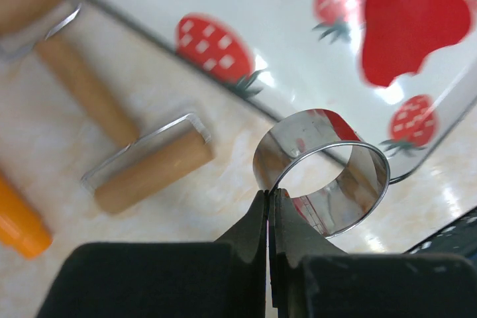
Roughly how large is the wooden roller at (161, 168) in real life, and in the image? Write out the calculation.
True size ≈ 10.5 cm
Opposite edges: (100, 205), (205, 142)
Size in pixels = √((205 − 100)² + (205 − 142)²) = 122 px
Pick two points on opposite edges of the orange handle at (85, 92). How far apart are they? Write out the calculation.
True size ≈ 2.3 cm
Opposite edges: (77, 100), (100, 80)
Size in pixels = √((100 − 77)² + (100 − 80)²) = 30 px
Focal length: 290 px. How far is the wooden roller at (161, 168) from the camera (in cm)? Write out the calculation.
Distance from the camera = focal length × true size / size in pixels = 290 × 10.5 / 122 = 25.0 cm
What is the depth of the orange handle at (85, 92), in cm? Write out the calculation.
Distance from the camera = focal length × true size / size in pixels = 290 × 2.3 / 30 = 22.2 cm
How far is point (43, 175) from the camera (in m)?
0.254
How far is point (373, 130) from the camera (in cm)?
27.9
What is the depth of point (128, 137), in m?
0.236
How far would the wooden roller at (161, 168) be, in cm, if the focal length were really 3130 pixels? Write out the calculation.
Distance from the camera = focal length × true size / size in pixels = 3130 × 10.5 / 122 = 269.4 cm
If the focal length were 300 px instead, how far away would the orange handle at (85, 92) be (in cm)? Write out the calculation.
Distance from the camera = focal length × true size / size in pixels = 300 × 2.3 / 30 = 23.0 cm
